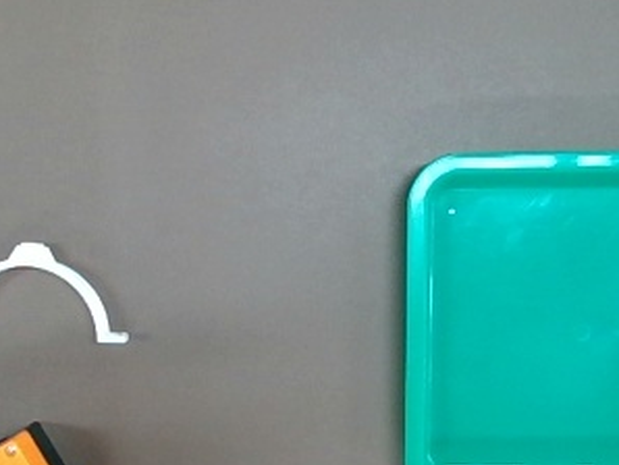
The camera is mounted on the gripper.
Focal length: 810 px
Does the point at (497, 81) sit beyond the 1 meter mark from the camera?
no
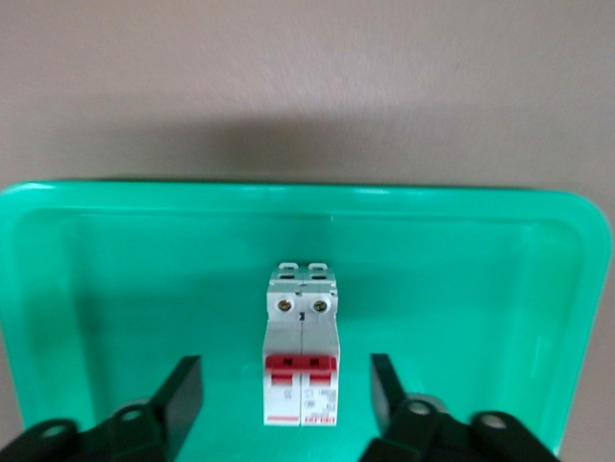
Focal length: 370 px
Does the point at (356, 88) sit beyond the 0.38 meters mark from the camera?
no
